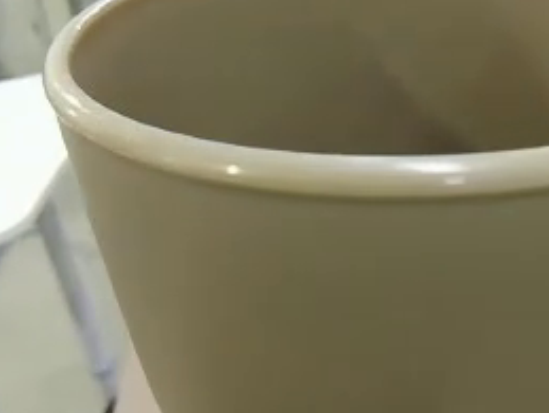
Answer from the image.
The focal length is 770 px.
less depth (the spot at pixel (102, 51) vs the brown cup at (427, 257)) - The brown cup at (427, 257)
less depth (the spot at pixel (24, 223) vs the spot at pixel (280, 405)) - The spot at pixel (280, 405)
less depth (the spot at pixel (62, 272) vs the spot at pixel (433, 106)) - The spot at pixel (433, 106)
